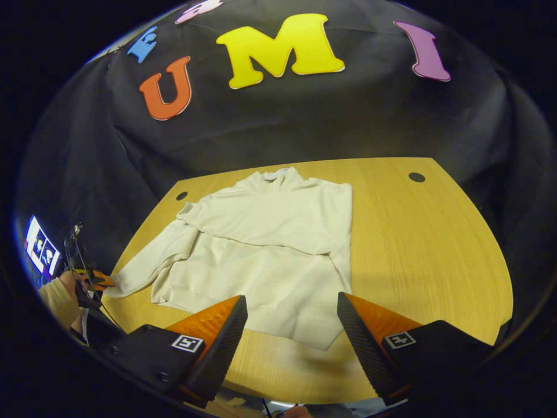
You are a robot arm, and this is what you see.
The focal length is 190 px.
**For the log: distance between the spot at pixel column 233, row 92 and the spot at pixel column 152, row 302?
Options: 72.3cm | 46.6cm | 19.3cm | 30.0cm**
72.3cm

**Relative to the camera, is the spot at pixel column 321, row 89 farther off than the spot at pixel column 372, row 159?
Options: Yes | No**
No

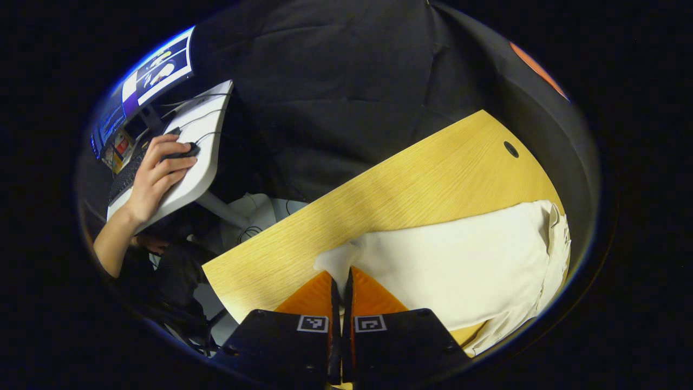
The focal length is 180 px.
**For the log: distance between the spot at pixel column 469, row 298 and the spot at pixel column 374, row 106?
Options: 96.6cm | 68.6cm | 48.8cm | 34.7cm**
68.6cm

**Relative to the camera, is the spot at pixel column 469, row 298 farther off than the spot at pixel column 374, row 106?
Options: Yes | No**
No

